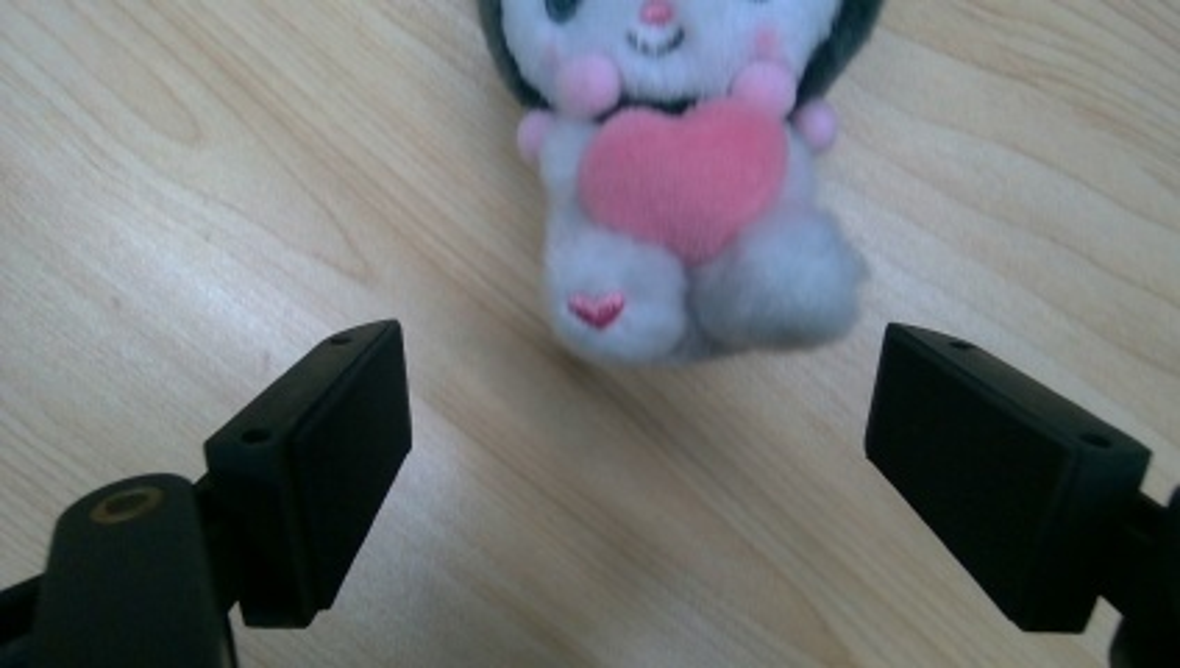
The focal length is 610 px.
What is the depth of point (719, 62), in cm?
9.4
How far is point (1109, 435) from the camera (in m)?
0.064
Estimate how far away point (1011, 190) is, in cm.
14.3
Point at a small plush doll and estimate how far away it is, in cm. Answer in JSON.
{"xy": [705, 268], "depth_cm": 9.2}
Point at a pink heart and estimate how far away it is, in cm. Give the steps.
Location: (683, 173)
Opposite edges: (602, 131), (769, 206)
Span in pixels = √((769 − 602)² + (206 − 131)²) = 183 px
True span ≈ 2.8 cm
Depth = focal length × true span / span in pixels = 610 × 2.8 / 183 = 9.3 cm
